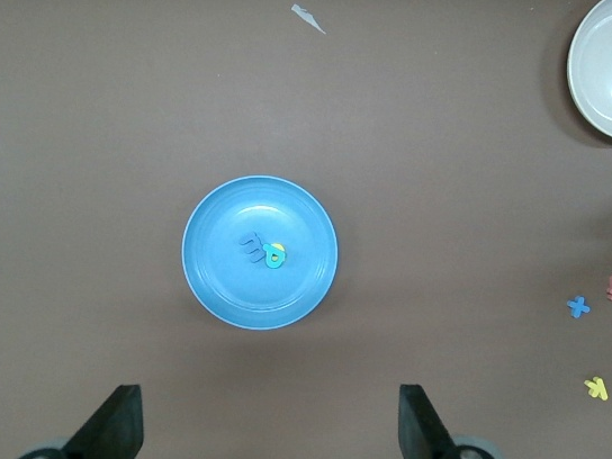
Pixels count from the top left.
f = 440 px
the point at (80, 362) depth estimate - 57.2 centimetres.
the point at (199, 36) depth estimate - 55.3 centimetres.
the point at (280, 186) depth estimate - 55.6 centimetres.
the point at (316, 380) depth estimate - 59.2 centimetres.
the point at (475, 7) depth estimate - 57.1 centimetres.
